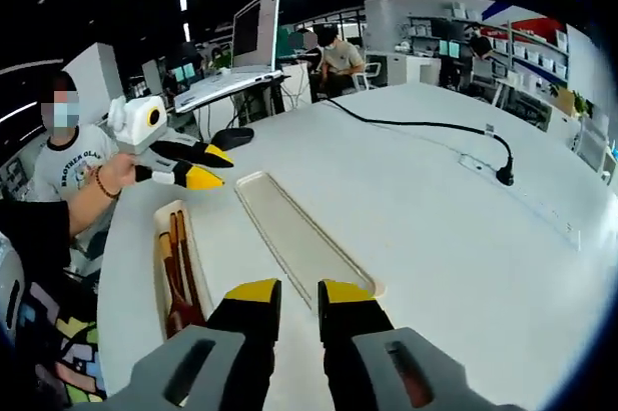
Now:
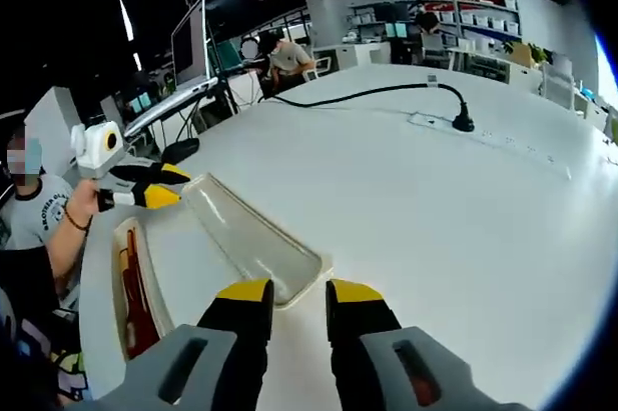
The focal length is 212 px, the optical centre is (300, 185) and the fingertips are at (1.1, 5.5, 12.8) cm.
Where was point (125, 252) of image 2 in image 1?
[167, 237]
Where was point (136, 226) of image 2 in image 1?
[182, 212]
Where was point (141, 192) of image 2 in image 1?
[183, 173]
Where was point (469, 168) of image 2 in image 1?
[503, 222]
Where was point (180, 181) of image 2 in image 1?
[224, 166]
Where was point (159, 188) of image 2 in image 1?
[202, 171]
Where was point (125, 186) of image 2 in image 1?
[166, 165]
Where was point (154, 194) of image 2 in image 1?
[196, 176]
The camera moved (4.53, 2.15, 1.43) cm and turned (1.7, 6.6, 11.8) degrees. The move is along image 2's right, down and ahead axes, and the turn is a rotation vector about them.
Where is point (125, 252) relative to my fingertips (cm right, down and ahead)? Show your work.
In image 1: (167, 237)
Lens distortion: too large to triangulate
Depth by eye ≈ 19.0 cm
Right of the camera ≈ -22.3 cm
Down from the camera ≈ 8.5 cm
Offset = (right, down, depth) - fingertips = (-22.3, 8.5, 19.0) - (1.1, 5.5, 12.8) = (-23.4, 3.0, 6.2) cm
Would the fingertips close on that exact spot? no
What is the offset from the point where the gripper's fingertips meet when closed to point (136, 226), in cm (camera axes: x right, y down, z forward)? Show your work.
In image 1: (182, 212)
Lens distortion: too large to triangulate
Depth by eye ≈ 22.8 cm
Right of the camera ≈ -23.1 cm
Down from the camera ≈ 5.8 cm
Offset = (right, down, depth) - fingertips = (-23.1, 5.8, 22.8) - (1.1, 5.5, 12.8) = (-24.2, 0.3, 10.0) cm
Would the fingertips close on that exact spot? no
